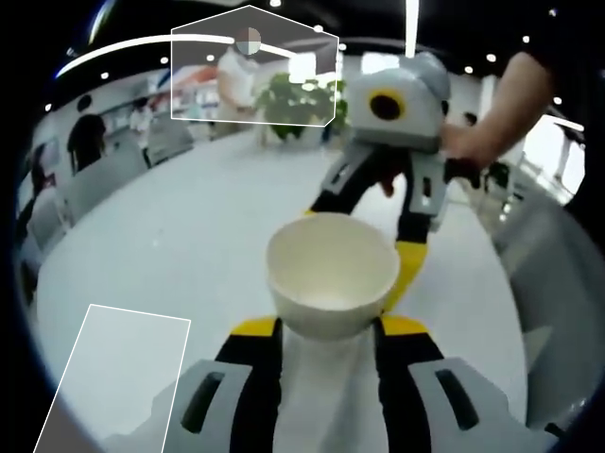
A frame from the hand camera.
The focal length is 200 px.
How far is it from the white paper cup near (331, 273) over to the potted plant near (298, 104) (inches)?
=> Approximately 24.8 inches.
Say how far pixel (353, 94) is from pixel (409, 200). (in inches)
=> Approximately 3.9 inches.
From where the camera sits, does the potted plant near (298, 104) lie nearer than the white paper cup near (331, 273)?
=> No.
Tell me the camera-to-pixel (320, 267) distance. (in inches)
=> Approximately 5.4 inches.
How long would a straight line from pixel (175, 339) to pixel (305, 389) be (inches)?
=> Approximately 5.9 inches.
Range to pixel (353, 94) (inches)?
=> Approximately 5.2 inches.
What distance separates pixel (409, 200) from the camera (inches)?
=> Approximately 5.8 inches.
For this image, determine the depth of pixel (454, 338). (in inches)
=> Approximately 6.8 inches.
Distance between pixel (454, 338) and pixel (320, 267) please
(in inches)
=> Approximately 7.3 inches.
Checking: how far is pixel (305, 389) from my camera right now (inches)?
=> Approximately 5.4 inches.
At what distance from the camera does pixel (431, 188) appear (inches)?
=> Approximately 5.7 inches.
